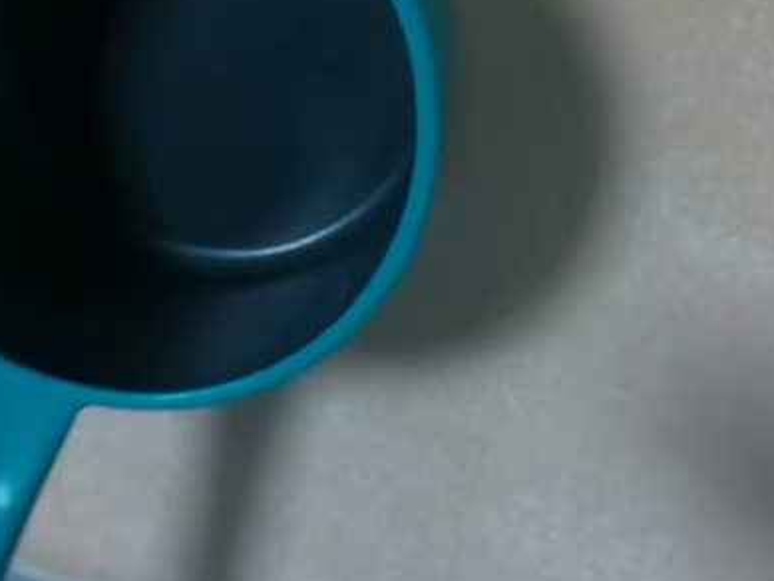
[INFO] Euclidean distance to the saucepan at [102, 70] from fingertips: 17.5 cm.
